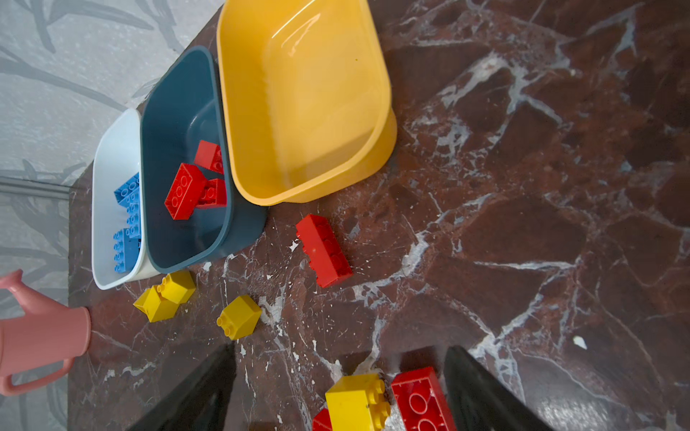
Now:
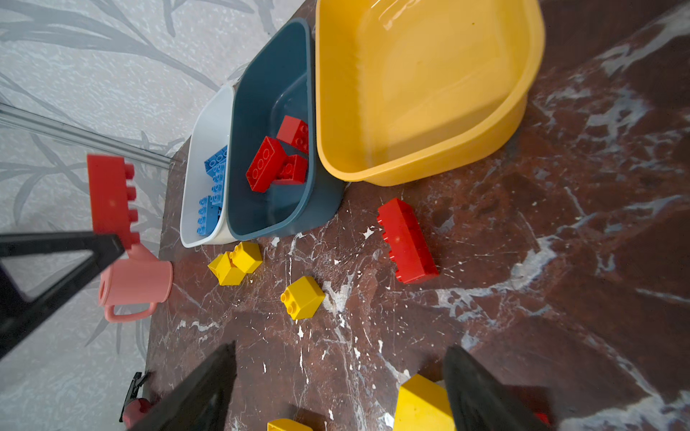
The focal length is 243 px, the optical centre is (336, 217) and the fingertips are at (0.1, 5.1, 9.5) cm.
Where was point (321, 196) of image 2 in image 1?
[244, 218]
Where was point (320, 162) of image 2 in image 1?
[236, 190]
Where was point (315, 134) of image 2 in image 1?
[228, 163]
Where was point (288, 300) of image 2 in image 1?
[225, 323]
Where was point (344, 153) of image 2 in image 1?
[259, 178]
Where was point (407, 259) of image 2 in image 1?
[324, 266]
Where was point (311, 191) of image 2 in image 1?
[232, 216]
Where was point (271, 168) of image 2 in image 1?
[192, 195]
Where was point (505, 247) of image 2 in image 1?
[396, 243]
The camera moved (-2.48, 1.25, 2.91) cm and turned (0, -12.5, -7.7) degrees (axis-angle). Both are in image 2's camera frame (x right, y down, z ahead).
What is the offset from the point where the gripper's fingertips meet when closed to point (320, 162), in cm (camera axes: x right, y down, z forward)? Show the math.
Same point in image 1: (236, 190)
Lens distortion: small
Without the rotation = (236, 190) rotated by (0, 12.5, 7.7) degrees = (298, 183)
Shift in x = 298 − 320 = -22 px
Pixels from centre = 298 − 336 = -38 px
Depth = (focal length × move right − pixels from centre × move ahead) / shift = (243 × (-2.48) − (-38) × 2.91) / (-22) = (-602.64 − (-110.58)) / (-22) = -492.06 / (-22) = 22.4 cm
Right of the camera ≈ -1.5 cm
Down from the camera ≈ -4.7 cm
From the fingertips = (right, down, depth) − fingertips = (-1.5, -4.7, 22.4) − (0.1, 5.1, 9.5) = (-1.6, -9.8, 12.9) cm
Between the fingers? no
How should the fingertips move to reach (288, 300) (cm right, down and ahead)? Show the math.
Same point in image 1: (225, 323)
Lens distortion: small, but non-square pixels can throw off triangulation
Estimated depth ≈ 27.2 cm
Right of the camera ≈ -5.4 cm
Down from the camera ≈ 8.8 cm
From the fingertips = (right, down, depth) − fingertips = (-5.4, 8.8, 27.2) − (0.1, 5.1, 9.5) = (-5.5, 3.7, 17.7) cm
Between the fingers? no
